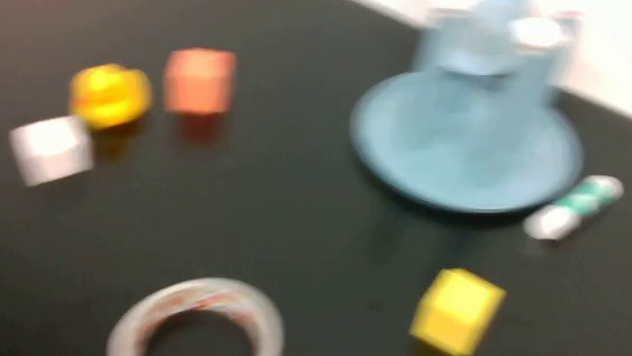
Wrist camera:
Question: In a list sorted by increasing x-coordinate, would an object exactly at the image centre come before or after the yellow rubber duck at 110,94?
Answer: After

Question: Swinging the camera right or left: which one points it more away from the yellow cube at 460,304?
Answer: Left

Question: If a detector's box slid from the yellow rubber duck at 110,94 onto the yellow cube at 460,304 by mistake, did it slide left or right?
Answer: Right

